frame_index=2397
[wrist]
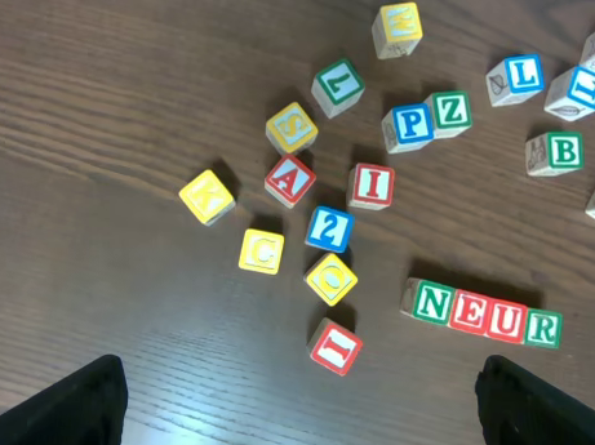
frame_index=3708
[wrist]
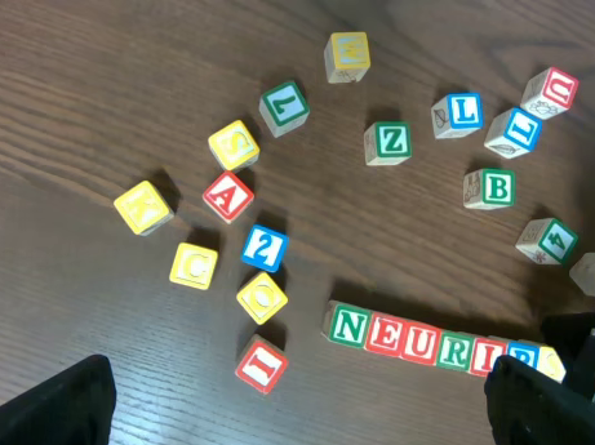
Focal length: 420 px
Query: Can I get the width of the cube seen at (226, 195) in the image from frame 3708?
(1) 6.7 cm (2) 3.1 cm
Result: 2
